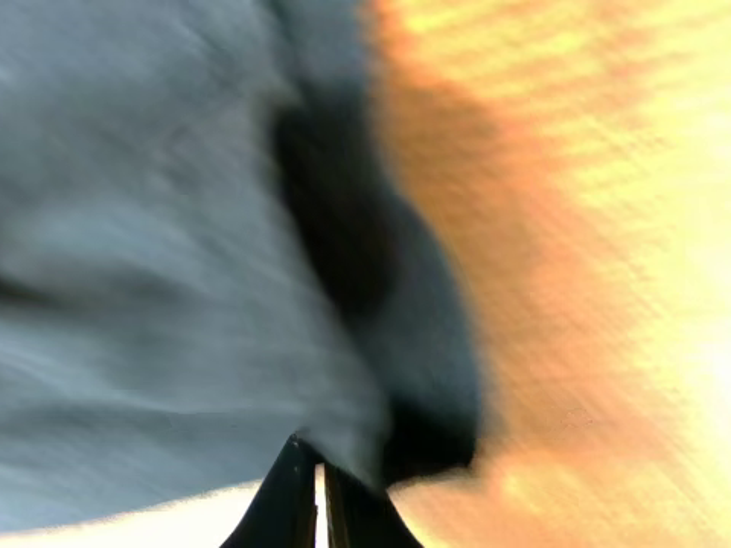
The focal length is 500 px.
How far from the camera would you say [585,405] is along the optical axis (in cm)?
8.6

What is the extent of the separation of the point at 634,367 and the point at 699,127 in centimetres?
3.7

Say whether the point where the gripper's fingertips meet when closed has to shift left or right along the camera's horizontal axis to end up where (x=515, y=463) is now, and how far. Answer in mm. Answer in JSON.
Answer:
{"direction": "right", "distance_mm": 34}

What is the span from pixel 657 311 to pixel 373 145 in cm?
5.2

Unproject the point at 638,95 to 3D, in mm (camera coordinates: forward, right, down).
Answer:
(72, 38, -25)

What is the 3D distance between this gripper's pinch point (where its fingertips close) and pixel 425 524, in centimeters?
2.6

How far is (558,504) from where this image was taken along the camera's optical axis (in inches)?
3.65

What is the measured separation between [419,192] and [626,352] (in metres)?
0.042

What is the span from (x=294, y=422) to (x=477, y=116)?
0.072 meters

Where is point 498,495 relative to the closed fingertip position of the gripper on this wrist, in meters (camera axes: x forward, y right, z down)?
(0.000, 0.032, 0.007)

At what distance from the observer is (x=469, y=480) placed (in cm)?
9.5

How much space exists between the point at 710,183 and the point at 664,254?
11mm

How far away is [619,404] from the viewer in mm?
85

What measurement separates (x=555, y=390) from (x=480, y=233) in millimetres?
30

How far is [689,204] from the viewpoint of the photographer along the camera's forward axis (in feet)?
0.244

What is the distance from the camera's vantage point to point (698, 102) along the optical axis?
7.1 centimetres

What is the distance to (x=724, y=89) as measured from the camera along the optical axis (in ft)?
0.228

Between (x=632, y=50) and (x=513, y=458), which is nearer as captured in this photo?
(x=632, y=50)

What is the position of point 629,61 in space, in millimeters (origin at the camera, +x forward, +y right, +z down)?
(71, 36, -29)

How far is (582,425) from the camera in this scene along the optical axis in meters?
0.087

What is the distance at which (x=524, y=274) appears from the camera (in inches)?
3.22

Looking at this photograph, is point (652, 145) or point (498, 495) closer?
point (652, 145)

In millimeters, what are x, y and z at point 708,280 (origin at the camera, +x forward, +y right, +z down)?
(77, 51, 1)
